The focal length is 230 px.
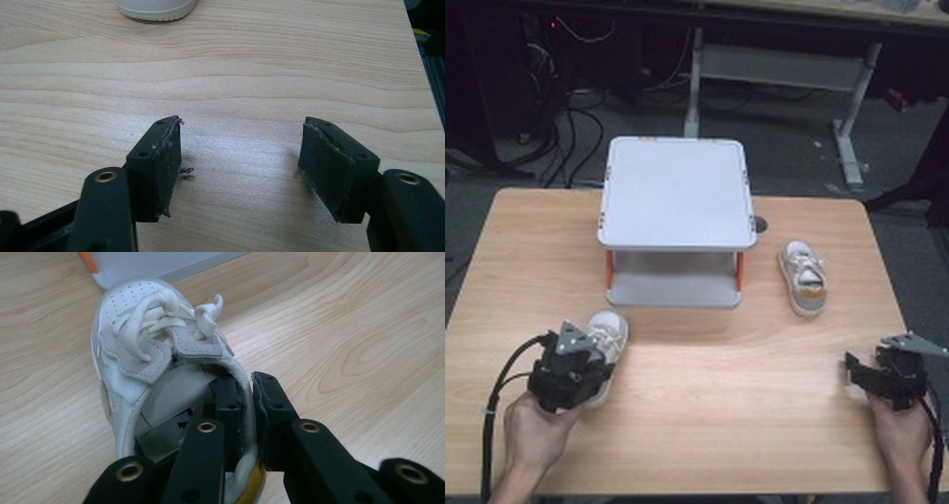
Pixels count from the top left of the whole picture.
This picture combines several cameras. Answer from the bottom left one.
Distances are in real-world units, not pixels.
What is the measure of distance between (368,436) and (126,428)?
0.18 meters

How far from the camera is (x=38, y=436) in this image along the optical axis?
15.4 centimetres

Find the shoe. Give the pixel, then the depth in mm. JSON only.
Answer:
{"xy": [136, 346], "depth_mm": 89}

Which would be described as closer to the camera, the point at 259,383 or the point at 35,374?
the point at 259,383

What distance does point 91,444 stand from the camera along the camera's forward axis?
0.16 metres

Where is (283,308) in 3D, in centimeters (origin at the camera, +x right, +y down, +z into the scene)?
(6.0, -6.9, 22.3)

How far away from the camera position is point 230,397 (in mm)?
87

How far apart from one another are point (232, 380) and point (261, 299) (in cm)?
15.0

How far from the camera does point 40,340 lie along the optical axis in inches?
7.25

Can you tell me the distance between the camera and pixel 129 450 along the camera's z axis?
0.296ft

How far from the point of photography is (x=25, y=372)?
0.17m

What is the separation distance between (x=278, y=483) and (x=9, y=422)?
0.19 metres

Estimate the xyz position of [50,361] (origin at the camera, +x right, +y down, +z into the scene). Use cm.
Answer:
(-13.5, -1.4, 17.8)

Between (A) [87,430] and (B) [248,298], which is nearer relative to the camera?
(A) [87,430]

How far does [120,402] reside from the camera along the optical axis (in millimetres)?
92

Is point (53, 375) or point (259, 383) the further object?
point (53, 375)

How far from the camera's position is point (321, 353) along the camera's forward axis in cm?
20.5

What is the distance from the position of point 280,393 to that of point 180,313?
0.178 ft
